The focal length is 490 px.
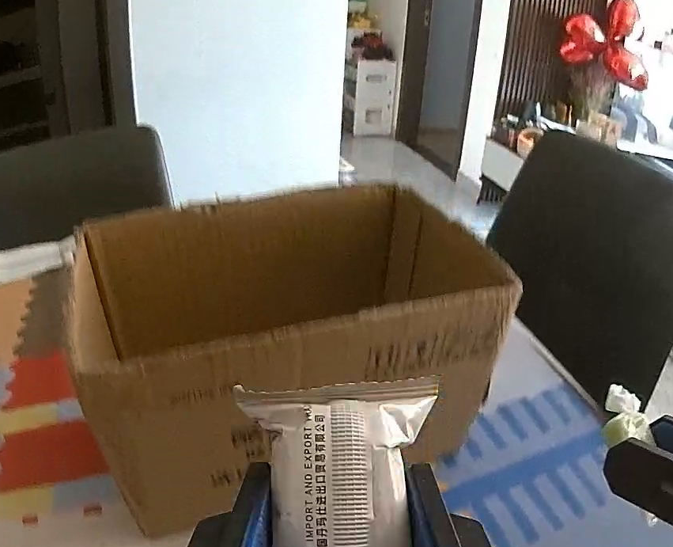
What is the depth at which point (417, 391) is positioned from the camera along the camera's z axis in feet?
0.386

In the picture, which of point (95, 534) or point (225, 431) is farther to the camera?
point (95, 534)

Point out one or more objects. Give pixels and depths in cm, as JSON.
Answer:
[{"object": "candy", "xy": [621, 422], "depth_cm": 13.8}, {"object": "box", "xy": [281, 362], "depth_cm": 21.2}, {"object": "silver packet", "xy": [340, 489], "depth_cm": 9.6}]

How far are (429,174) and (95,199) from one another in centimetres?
257.5

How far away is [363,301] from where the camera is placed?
406mm

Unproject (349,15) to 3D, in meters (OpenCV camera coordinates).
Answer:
(0.105, -2.137, 3.605)

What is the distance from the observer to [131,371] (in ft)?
0.605

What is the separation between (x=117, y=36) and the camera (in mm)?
1089

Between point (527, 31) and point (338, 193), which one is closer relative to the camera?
point (338, 193)

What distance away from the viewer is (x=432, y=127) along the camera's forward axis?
358.8 centimetres

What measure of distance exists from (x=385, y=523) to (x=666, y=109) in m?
3.988

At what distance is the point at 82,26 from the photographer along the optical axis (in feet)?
3.814

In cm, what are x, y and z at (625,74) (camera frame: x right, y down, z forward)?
(146.8, -110.0, 205.5)

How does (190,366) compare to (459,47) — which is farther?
(459,47)

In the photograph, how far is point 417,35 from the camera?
10.616 ft

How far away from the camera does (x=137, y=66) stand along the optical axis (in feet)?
3.779

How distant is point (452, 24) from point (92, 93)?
272.7 centimetres

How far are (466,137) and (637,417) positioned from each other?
2.792 meters
